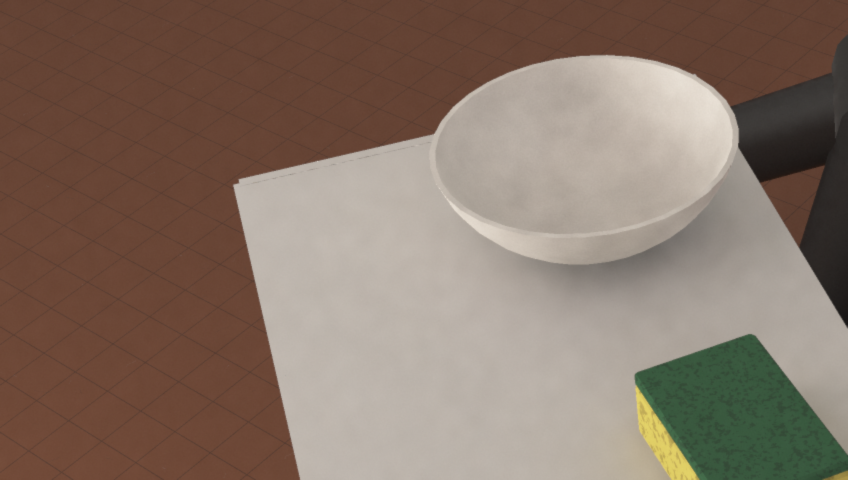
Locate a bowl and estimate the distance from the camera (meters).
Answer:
(585, 156), 1.039 meters

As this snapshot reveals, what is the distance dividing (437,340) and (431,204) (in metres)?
0.109

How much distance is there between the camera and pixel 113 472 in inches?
71.29

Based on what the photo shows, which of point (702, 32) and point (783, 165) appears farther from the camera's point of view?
point (702, 32)

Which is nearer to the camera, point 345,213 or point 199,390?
point 345,213

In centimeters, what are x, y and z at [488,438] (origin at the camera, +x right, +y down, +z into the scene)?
(2.9, 9.0, 89.1)

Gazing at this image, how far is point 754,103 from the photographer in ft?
5.058

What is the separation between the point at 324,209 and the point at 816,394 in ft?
0.959

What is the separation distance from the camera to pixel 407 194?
1.044 meters

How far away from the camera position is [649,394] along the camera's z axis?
2.781ft

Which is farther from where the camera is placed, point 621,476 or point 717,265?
point 717,265

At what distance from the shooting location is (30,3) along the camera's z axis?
2515 mm

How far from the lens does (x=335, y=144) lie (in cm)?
217.7

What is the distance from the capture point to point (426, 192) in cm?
104.3

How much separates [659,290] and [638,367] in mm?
56

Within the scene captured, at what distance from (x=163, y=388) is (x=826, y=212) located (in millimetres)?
713

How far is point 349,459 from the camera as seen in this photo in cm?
89.2

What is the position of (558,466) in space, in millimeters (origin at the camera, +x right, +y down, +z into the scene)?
(60, 101, 871)
